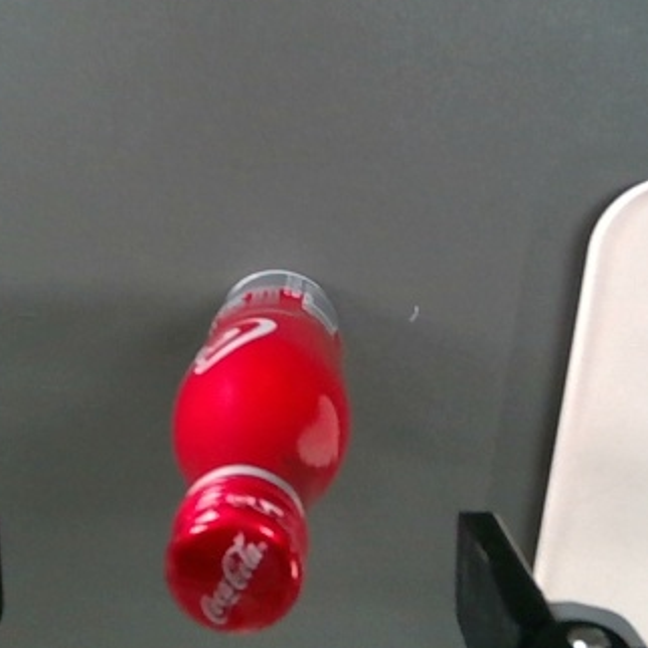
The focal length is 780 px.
Along the approach axis only, how far from the fingertips to the bottle at column 262, row 405?
0.047 m
What lateral offset do the fingertips have to make up to be aligned with the bottle at column 262, row 405?
right: 0.008 m
Gripper frame: the bottle at column 262, row 405's up/down offset from the tool axis?
up: 0.010 m
